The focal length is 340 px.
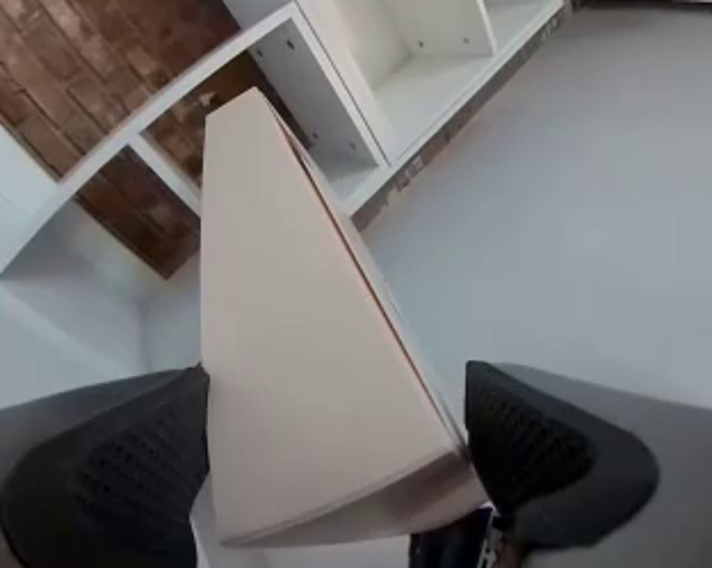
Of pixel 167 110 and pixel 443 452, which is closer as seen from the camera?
pixel 443 452

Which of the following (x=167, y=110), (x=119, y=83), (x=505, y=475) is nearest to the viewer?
(x=505, y=475)

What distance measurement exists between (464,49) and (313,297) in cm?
68.6

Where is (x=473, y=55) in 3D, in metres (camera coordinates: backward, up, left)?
(-0.555, 0.435, -0.236)

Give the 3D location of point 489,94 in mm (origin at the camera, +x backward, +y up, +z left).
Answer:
(-998, 621, -460)

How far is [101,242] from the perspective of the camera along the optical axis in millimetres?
517

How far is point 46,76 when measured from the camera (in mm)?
387

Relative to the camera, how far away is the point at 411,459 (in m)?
0.071

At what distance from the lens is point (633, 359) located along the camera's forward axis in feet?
1.630

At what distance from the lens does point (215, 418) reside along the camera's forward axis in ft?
0.293

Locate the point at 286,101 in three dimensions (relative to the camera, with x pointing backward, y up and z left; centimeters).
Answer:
(-56.1, 33.1, 12.9)

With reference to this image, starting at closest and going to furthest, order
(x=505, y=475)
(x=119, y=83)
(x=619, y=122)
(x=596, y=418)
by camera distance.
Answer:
(x=596, y=418) < (x=505, y=475) < (x=119, y=83) < (x=619, y=122)

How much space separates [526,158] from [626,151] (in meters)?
0.255

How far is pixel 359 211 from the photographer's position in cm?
91.4

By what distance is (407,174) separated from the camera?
94.8 centimetres

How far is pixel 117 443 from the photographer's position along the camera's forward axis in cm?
5.4

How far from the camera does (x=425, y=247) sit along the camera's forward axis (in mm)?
818

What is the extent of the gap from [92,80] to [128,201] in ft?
0.777

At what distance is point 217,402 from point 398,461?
50 millimetres

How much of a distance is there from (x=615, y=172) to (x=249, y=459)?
2.976 ft

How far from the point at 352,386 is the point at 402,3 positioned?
76.3cm

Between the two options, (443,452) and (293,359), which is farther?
(293,359)

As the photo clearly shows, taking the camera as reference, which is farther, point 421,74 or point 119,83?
point 421,74
